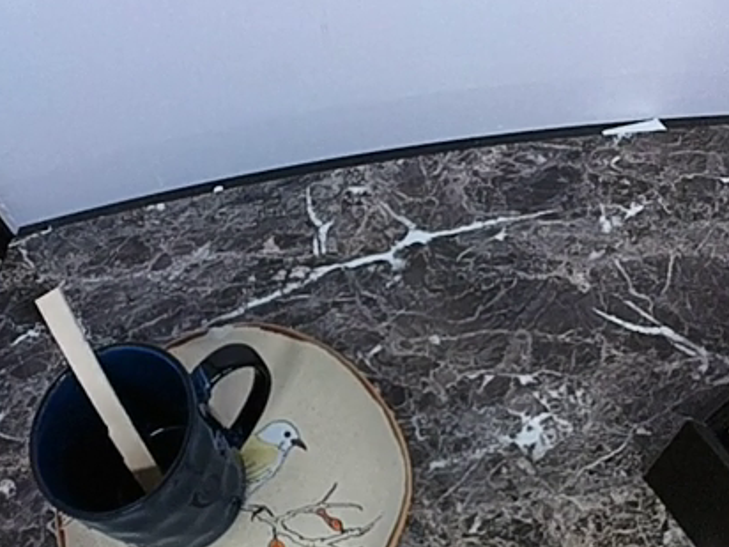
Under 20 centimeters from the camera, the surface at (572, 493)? no
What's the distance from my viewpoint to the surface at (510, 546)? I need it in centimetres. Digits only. 28.3
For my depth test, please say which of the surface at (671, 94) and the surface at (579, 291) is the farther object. surface at (671, 94)
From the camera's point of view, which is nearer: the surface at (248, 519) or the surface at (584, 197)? surface at (248, 519)
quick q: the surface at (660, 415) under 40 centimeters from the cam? yes
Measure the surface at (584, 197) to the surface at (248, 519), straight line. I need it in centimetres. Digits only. 31.8
